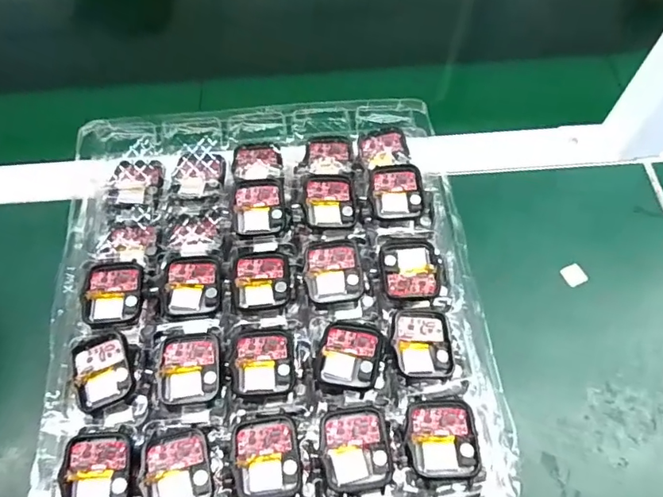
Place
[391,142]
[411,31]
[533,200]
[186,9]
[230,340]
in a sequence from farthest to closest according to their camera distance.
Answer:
[186,9] → [411,31] → [533,200] → [391,142] → [230,340]

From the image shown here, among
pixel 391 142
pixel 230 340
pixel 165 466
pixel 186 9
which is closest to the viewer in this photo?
pixel 165 466

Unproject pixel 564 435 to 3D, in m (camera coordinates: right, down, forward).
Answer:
(0.161, 0.129, 0.350)

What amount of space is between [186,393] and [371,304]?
5.15 inches

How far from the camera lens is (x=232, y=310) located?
32.8 centimetres

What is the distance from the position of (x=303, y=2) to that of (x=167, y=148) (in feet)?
1.040

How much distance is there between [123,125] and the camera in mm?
388

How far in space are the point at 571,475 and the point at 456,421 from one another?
4.57 inches

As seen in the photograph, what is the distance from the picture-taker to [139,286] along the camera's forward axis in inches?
13.09

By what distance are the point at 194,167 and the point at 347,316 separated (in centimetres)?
16.3

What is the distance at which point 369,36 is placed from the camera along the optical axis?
2.160ft

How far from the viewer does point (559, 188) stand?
0.446 metres

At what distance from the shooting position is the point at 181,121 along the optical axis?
390 millimetres

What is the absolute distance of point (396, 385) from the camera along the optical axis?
0.310 meters

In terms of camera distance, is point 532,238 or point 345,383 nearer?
point 345,383

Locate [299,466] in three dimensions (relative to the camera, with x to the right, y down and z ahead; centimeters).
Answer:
(-1.7, 12.0, 27.5)

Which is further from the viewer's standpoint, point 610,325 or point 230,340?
point 610,325

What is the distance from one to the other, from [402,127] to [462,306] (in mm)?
149

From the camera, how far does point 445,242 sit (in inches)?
14.25

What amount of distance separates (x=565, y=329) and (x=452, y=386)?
0.431 ft

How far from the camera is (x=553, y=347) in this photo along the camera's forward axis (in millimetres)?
380

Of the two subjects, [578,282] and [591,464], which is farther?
[578,282]

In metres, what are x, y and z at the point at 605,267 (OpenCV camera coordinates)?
(0.217, 0.016, 0.406)
